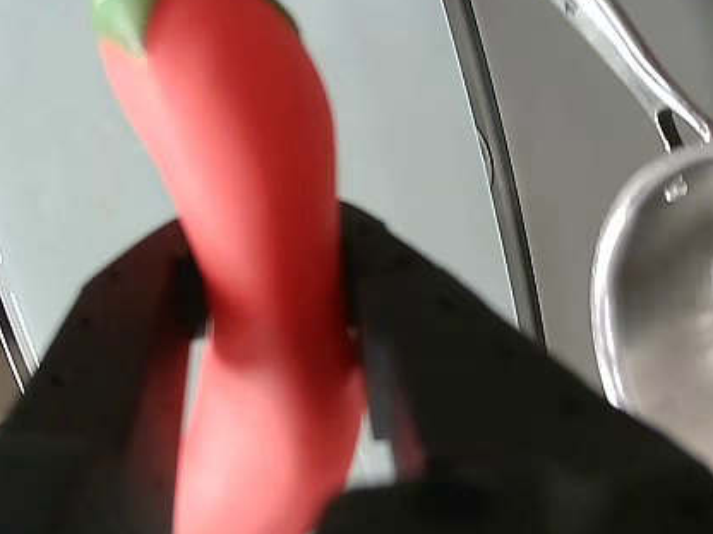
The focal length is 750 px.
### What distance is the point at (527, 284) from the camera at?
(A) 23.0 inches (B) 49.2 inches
A

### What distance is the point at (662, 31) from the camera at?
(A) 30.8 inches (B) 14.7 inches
B

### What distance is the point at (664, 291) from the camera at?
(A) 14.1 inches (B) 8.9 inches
A

